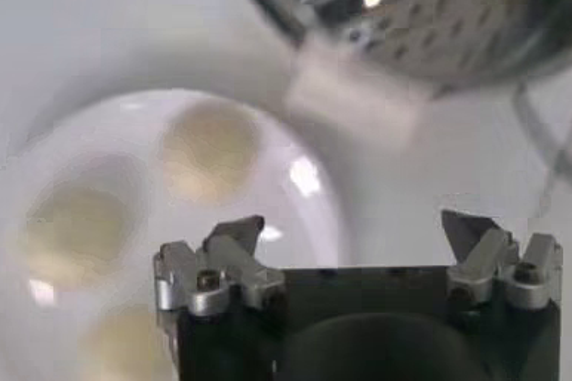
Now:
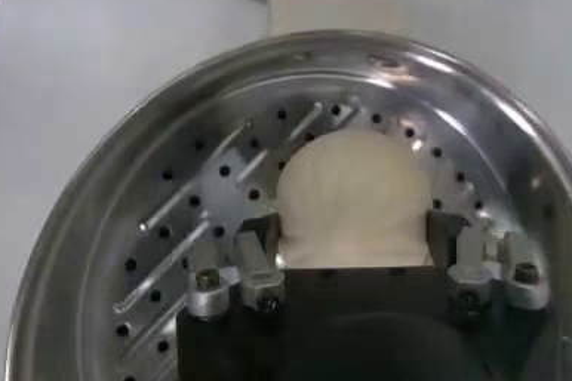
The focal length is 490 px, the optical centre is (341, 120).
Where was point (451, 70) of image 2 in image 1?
out of view
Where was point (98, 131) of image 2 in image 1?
out of view
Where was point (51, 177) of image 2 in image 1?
out of view
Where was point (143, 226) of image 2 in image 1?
out of view
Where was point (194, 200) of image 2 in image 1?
out of view
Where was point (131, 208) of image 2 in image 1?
out of view
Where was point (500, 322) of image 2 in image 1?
on the gripper
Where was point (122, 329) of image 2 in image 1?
out of view
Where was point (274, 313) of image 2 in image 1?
on the gripper
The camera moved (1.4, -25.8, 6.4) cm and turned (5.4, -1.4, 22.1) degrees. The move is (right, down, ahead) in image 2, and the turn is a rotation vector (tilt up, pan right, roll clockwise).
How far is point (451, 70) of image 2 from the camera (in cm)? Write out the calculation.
In image 1: out of view, so can't triangulate
Depth by eye ≈ 26.1 cm
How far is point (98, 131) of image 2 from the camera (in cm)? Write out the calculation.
In image 1: out of view, so can't triangulate
Depth by eye ≈ 42.6 cm
